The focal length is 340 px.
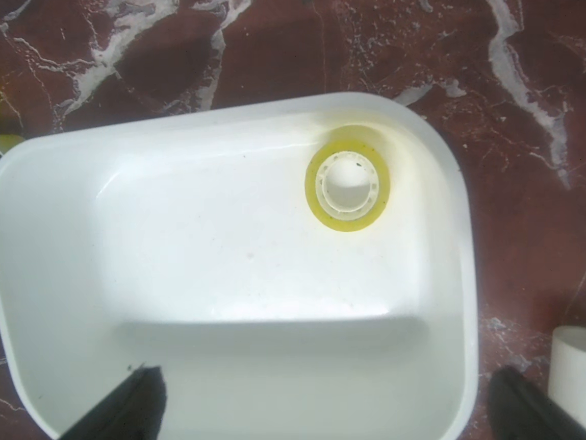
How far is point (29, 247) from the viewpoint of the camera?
21.8 cm

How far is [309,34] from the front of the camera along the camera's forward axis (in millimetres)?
196

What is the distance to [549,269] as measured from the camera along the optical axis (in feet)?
0.621

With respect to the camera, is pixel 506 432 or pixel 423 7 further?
pixel 423 7

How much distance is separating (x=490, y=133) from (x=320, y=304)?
14.0 cm

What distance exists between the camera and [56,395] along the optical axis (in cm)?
22.4

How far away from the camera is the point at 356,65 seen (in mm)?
192

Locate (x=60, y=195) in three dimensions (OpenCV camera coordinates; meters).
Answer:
(-0.143, -0.016, 0.228)

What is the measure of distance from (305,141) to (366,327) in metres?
0.115

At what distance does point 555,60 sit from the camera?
16.6 cm

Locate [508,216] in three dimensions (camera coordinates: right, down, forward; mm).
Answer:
(125, -2, 188)

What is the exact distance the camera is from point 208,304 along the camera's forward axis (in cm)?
24.7

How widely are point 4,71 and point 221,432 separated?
269mm

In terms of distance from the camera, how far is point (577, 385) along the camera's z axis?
171 mm

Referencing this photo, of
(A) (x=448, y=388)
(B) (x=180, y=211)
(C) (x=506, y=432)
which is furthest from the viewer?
(B) (x=180, y=211)

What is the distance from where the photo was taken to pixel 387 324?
0.711 feet

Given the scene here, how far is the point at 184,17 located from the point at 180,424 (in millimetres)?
226

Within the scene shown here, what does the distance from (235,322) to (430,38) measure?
0.206m

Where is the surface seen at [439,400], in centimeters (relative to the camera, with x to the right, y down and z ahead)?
(7.1, 8.1, 16.8)

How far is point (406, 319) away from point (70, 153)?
0.211 meters

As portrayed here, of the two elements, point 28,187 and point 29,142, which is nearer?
point 29,142

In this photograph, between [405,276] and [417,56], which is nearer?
[417,56]

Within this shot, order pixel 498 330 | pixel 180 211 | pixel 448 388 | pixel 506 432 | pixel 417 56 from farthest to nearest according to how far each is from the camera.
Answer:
pixel 180 211, pixel 498 330, pixel 417 56, pixel 448 388, pixel 506 432
